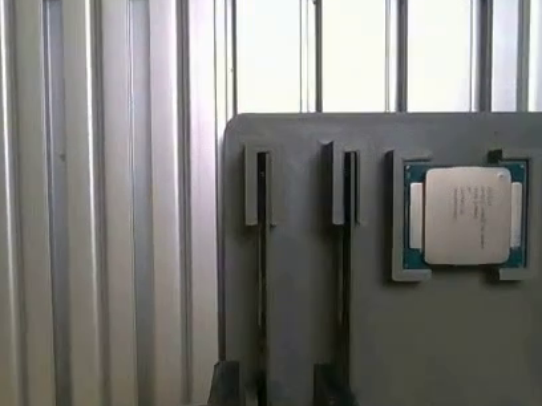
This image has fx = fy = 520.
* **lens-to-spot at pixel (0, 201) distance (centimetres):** 23.9
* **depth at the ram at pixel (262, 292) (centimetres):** 23.8
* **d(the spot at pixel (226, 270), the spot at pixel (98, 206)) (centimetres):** 6.8
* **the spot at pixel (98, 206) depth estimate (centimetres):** 24.4
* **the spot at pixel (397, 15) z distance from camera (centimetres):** 25.4
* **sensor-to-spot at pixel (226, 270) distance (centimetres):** 24.1
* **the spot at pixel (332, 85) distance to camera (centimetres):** 24.9
